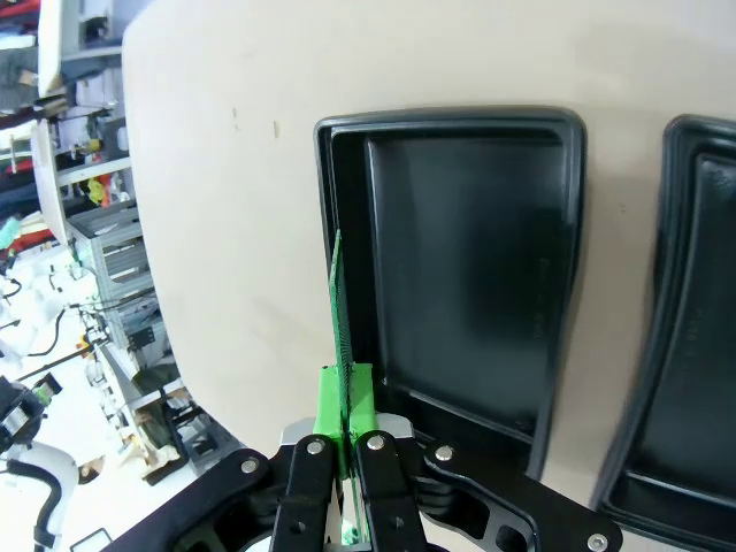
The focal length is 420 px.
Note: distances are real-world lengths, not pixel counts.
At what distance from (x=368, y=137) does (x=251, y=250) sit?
17.8cm

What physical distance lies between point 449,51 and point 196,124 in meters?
0.274

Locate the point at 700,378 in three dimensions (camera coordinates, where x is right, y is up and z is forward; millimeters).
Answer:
(148, -42, 142)

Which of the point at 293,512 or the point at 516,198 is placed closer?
the point at 293,512

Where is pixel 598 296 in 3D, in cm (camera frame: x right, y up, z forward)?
(10.4, -0.4, 17.0)

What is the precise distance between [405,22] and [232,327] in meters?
0.346

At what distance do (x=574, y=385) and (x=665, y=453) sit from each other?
0.209 feet

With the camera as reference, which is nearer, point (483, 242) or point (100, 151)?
point (483, 242)

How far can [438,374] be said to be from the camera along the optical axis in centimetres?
25.1

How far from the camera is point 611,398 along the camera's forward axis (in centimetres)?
17.9

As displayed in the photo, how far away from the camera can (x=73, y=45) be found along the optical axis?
1020 mm

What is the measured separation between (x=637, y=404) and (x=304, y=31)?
0.904ft

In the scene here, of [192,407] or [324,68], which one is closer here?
[324,68]

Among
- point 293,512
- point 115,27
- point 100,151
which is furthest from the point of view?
point 115,27

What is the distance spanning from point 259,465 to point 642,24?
0.666ft

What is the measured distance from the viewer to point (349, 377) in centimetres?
13.6

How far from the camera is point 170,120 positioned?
15.32 inches

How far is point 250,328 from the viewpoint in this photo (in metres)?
0.403

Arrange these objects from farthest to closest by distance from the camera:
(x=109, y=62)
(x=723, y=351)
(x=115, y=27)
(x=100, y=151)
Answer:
1. (x=115, y=27)
2. (x=100, y=151)
3. (x=109, y=62)
4. (x=723, y=351)

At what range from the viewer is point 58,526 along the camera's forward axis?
444 mm

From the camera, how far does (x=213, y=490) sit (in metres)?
0.089

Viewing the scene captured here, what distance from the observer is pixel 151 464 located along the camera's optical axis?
2302 mm

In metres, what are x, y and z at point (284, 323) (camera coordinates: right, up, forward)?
(-0.073, -0.032, 0.354)
